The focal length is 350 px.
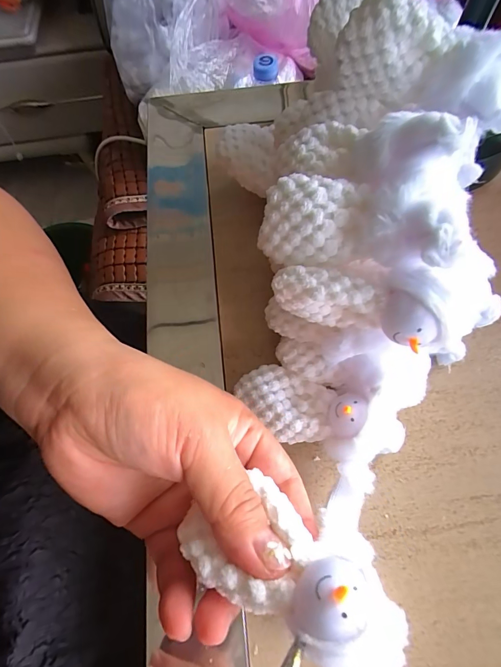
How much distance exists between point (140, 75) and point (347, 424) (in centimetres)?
66.1

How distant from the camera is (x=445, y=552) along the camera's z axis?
0.602ft

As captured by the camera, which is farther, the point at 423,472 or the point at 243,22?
the point at 243,22

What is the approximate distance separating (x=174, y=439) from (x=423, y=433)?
153 millimetres

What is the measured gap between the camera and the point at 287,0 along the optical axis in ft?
1.522

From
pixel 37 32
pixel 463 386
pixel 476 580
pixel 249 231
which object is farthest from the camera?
pixel 37 32

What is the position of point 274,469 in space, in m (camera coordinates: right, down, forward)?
(0.010, 0.060, 0.154)

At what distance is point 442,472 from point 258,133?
0.797 feet

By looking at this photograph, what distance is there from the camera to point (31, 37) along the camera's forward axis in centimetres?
85.7

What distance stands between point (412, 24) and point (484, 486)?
228mm

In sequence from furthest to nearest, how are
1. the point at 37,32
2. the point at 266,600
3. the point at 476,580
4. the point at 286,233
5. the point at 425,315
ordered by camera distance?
the point at 37,32, the point at 476,580, the point at 286,233, the point at 425,315, the point at 266,600

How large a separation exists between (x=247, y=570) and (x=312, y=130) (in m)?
0.188

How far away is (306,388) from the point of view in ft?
0.648

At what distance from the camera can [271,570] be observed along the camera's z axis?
0.114 metres

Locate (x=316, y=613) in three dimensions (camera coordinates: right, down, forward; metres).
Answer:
(0.019, 0.081, 0.102)

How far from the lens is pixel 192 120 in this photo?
319 mm

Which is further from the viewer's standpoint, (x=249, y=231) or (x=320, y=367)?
(x=249, y=231)

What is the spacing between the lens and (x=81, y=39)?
91.3 centimetres

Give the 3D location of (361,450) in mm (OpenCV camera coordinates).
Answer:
(55, 58, 174)

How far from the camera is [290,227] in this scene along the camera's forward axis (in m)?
0.156

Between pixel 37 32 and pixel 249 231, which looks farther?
pixel 37 32

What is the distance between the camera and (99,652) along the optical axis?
0.648ft

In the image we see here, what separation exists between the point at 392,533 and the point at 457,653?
2.16 inches
